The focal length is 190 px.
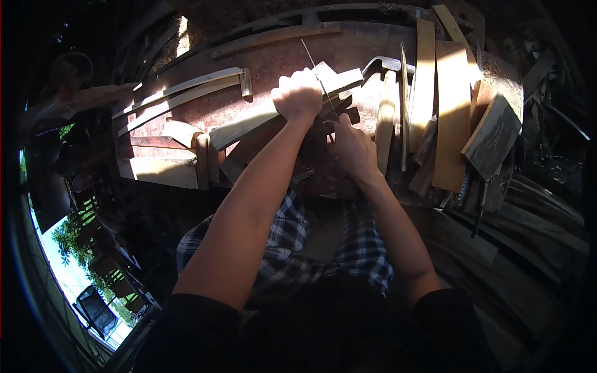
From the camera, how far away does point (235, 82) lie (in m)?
0.46

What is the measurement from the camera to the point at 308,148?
49.7cm

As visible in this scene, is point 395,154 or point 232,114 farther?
point 232,114

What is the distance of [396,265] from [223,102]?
61.0cm

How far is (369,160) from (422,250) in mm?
185

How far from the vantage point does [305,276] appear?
37.0cm

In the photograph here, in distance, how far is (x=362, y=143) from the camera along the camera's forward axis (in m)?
0.32

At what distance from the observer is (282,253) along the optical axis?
0.29 meters

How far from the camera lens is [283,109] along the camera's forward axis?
0.35 m

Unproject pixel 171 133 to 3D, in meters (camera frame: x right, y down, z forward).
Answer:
(-0.477, -0.199, 0.548)

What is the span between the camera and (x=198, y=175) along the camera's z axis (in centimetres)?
56.3

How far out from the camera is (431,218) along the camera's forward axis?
106.3 cm

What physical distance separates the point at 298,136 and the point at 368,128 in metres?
0.21

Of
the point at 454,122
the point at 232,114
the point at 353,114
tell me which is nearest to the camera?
the point at 454,122

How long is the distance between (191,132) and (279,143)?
1.457ft

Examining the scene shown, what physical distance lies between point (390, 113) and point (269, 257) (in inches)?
14.94

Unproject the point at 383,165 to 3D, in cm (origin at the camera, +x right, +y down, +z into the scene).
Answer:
(18.3, -5.4, 41.5)

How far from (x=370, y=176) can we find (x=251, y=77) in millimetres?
409

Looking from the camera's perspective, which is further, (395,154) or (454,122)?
(395,154)

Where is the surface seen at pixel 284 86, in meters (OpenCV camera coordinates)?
(-0.039, -0.204, 0.345)

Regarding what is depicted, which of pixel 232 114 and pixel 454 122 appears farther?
pixel 232 114

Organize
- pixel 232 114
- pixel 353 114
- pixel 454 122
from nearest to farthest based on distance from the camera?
pixel 454 122 < pixel 353 114 < pixel 232 114

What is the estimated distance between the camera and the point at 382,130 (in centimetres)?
38.9
